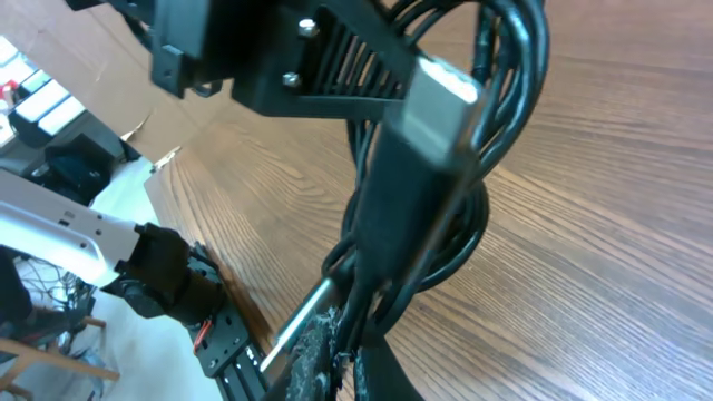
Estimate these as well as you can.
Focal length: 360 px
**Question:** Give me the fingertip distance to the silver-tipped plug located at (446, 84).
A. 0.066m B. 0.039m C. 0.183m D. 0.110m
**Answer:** A.

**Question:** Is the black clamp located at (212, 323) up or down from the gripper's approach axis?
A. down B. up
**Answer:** A.

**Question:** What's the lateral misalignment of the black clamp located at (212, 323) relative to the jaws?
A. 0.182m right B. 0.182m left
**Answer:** B.

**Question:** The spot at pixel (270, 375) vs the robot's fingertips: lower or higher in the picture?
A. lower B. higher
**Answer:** A.

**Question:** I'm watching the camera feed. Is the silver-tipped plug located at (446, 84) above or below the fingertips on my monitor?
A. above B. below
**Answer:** A.

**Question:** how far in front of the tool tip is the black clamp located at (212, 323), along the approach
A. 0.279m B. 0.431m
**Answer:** A.

